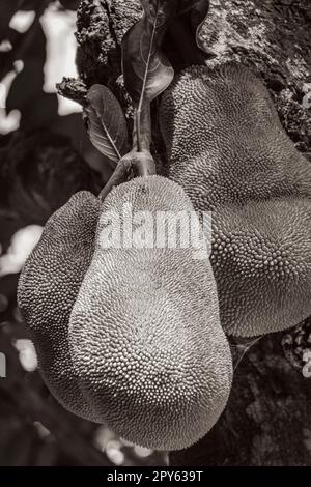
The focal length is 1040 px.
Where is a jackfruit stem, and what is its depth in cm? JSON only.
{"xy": [128, 166], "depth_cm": 146.9}
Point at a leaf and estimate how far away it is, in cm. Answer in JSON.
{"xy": [106, 122], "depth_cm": 154.0}
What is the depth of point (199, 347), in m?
1.262
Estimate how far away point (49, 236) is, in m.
1.459
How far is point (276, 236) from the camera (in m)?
1.381
